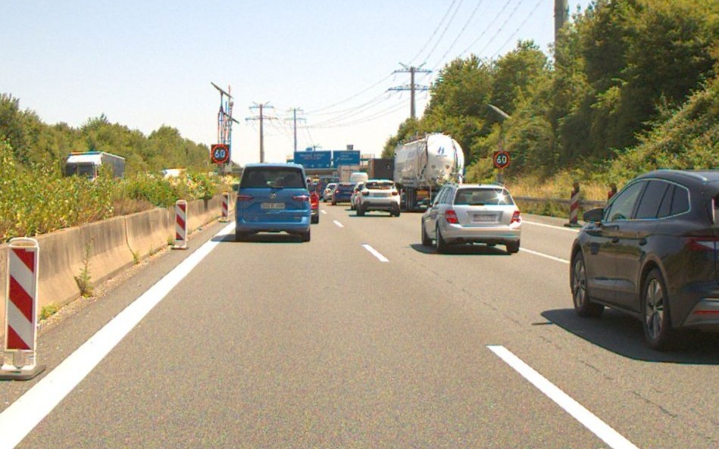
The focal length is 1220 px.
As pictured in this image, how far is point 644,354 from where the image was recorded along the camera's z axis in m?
10.9

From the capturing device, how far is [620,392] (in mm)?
8954

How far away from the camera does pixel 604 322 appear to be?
43.6 ft

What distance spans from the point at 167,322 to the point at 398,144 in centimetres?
6156

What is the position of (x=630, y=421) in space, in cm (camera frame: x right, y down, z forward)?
(171, 118, 787)

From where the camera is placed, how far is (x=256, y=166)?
2965 cm

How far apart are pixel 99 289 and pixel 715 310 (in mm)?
8866

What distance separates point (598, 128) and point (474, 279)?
55.6 meters

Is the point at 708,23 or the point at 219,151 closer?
the point at 708,23

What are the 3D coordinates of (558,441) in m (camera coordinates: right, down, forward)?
(1.16, 1.20, 7.24)

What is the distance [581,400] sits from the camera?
8625 mm

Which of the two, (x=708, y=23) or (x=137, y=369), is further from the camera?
(x=708, y=23)

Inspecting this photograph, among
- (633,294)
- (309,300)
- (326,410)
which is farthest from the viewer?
(309,300)

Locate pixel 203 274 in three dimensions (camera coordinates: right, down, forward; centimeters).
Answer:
(-251, 76, 1960)

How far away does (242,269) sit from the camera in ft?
67.2

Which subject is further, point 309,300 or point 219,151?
point 219,151

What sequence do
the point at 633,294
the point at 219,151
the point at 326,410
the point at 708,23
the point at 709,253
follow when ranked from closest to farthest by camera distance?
1. the point at 326,410
2. the point at 709,253
3. the point at 633,294
4. the point at 708,23
5. the point at 219,151

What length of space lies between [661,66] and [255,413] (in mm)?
59928

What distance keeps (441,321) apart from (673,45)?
2138 inches

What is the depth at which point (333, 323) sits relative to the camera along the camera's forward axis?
1316cm

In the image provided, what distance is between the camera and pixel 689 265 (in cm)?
1072

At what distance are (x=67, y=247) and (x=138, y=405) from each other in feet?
25.5

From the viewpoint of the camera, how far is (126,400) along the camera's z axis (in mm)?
8434
